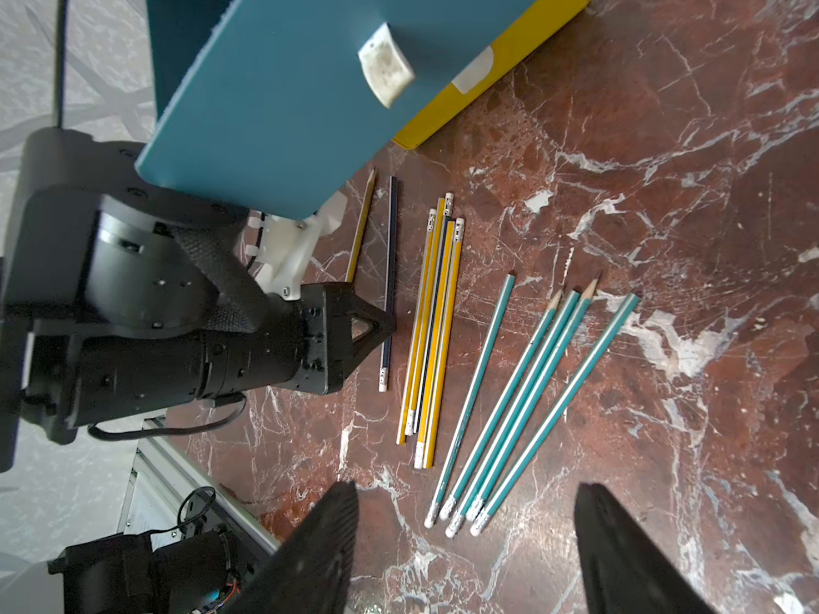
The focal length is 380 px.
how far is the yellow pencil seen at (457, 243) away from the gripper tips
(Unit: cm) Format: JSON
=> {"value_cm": 23.1}
